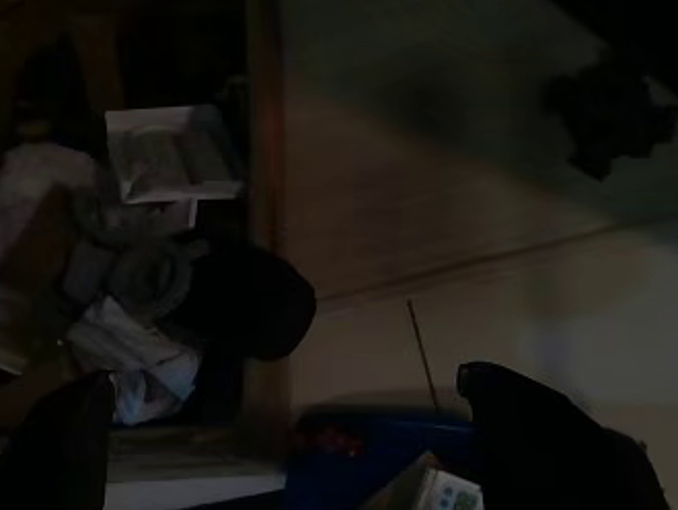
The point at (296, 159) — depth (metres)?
0.867 metres
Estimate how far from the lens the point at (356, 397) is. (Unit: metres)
0.750 metres
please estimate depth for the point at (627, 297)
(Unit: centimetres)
75.9 centimetres
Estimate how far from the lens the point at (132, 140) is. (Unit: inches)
29.2 inches
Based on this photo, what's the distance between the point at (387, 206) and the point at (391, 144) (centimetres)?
6.9 centimetres
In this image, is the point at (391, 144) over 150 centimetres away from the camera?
No
